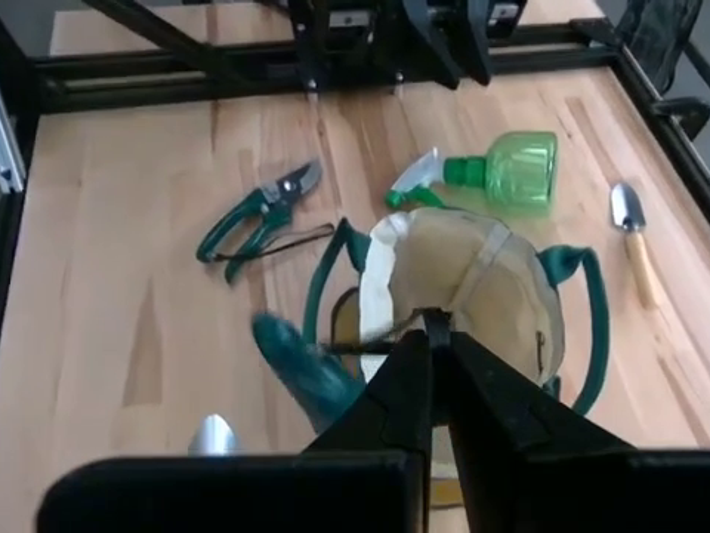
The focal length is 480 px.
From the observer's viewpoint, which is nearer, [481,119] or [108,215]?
[108,215]

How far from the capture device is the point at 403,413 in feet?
0.22

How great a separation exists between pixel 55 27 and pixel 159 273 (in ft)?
1.32

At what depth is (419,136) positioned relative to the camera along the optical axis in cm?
56.9

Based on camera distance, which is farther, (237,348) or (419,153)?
(419,153)

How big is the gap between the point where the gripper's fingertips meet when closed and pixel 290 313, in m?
0.36

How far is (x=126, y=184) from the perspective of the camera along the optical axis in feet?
1.73

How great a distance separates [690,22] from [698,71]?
0.53 metres

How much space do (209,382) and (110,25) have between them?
0.51 metres

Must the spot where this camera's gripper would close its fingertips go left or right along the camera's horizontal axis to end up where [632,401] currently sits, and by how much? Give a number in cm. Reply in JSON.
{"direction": "right", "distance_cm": 23.6}

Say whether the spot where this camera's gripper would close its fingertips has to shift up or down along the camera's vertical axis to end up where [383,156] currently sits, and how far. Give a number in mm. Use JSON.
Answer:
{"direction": "up", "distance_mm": 147}

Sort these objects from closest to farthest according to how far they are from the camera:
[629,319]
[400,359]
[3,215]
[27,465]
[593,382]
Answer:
[400,359] < [593,382] < [27,465] < [629,319] < [3,215]

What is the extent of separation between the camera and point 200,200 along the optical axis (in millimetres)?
520

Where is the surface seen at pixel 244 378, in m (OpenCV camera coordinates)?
(-0.096, 0.098, 0.428)

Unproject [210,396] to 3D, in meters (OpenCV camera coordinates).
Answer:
(-0.123, 0.111, 0.420)

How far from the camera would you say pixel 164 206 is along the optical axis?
1.691 feet

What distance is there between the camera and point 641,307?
1.518 ft

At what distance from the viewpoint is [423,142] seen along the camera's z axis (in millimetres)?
566

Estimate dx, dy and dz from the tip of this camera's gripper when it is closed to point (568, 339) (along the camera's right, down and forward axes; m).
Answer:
(0.188, 0.053, 0.339)

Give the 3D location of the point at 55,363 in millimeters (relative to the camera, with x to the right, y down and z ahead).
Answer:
(-258, 84, 433)

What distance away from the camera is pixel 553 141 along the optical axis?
1.469ft

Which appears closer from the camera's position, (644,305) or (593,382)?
(593,382)

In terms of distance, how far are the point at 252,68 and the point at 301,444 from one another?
1.437 feet

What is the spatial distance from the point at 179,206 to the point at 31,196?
0.493 ft

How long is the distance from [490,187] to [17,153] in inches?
19.54

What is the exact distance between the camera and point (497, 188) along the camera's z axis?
48.8 cm

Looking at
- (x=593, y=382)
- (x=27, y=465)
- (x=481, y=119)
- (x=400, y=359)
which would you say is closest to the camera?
(x=400, y=359)
